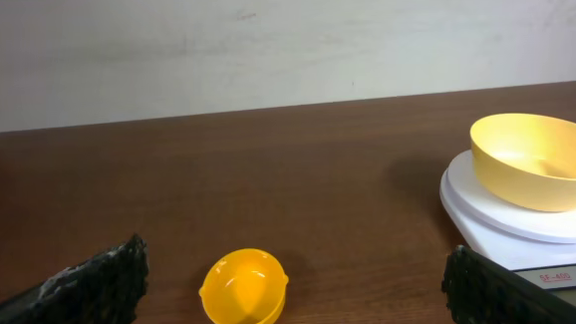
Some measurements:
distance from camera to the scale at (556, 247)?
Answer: 268 mm.
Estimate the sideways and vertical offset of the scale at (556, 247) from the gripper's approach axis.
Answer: Right: 214 mm, then down: 121 mm.
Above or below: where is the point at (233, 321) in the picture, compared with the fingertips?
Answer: Below.
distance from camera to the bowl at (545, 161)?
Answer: 338 mm.
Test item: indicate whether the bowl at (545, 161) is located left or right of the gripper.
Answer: Right.
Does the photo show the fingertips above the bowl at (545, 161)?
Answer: No.
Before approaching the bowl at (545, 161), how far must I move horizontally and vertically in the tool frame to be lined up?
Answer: Right: 258 mm, then down: 89 mm.
